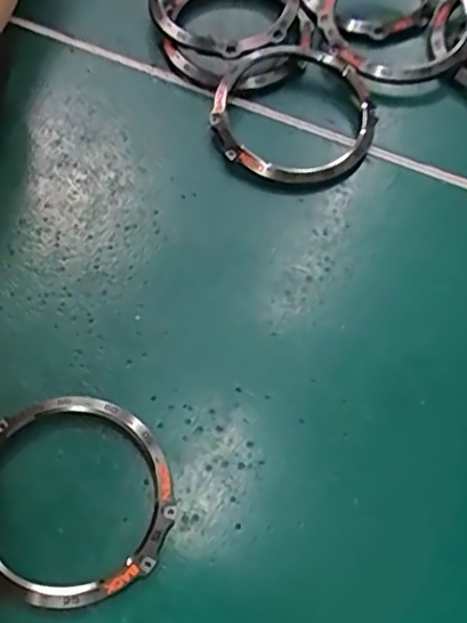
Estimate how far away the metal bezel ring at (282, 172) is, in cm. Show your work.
Edge pixels: (209, 117), (376, 117)
Real span ~ 5.0 cm
Apparent span = 376 - 209 = 167 px
Focal length ~ 640 px
Depth = focal length * real span / apparent span = 640 * 5.0 / 167 = 19.2 cm
